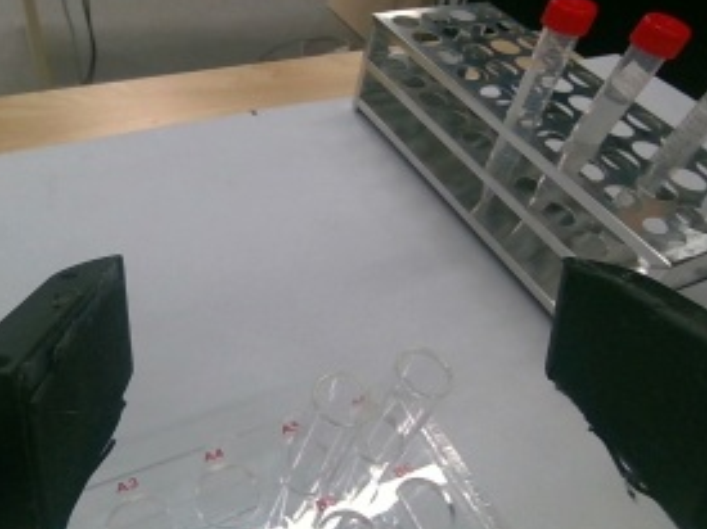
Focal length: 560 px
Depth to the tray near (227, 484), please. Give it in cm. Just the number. 21.2
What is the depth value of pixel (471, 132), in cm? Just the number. 34.2
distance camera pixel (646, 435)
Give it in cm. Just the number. 8.2
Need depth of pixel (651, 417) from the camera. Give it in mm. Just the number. 81
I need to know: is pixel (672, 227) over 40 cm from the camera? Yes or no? No.
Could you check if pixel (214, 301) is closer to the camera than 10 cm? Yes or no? No.
